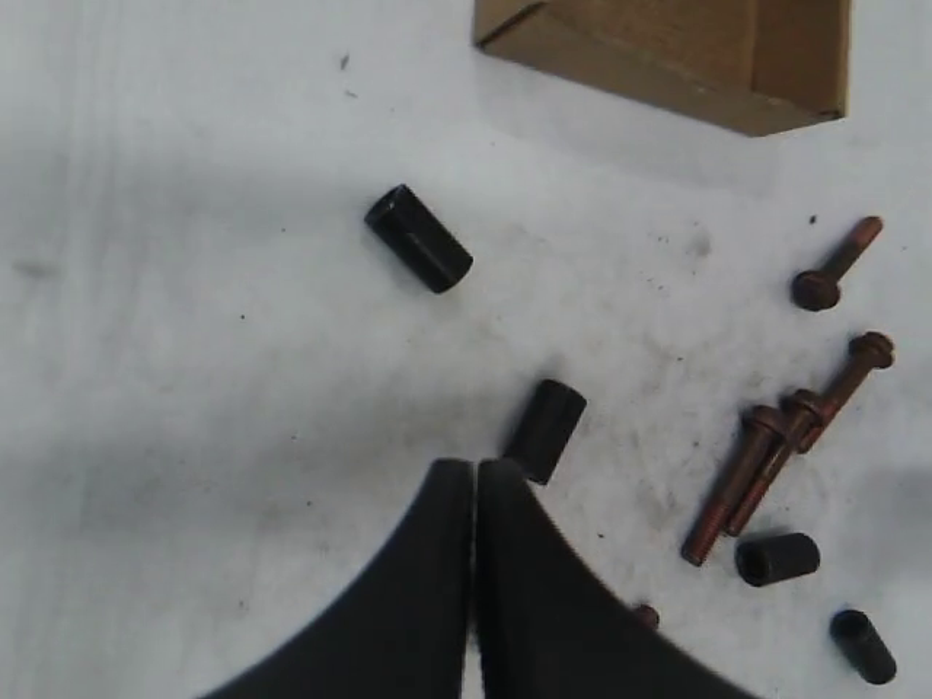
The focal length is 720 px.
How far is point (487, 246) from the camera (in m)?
0.26
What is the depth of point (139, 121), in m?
0.20
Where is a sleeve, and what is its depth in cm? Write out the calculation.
Position in the image: (545, 428)
Opposite edges: (519, 418), (567, 442)
Apparent size = sqrt((567 - 519)^2 + (442 - 418)^2) = 54 px
Physical size: about 1.9 cm
Distance from the camera = focal length * physical size / apparent size = 720 * 1.9 / 54 = 25.3 cm
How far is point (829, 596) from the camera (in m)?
0.34
